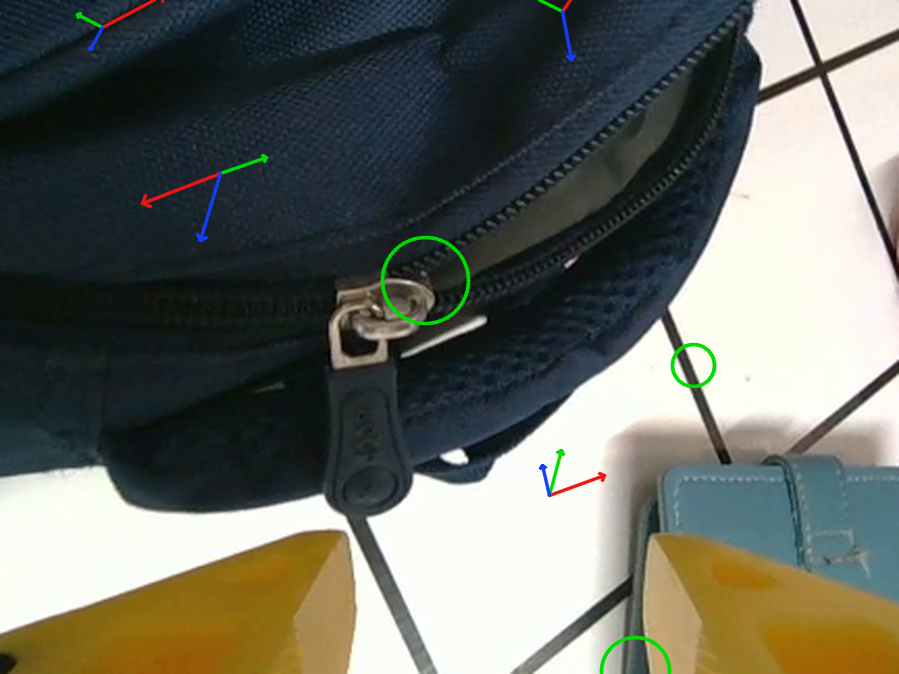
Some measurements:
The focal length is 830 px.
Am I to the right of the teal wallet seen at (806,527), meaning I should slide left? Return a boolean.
false
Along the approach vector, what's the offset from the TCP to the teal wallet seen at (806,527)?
92 mm
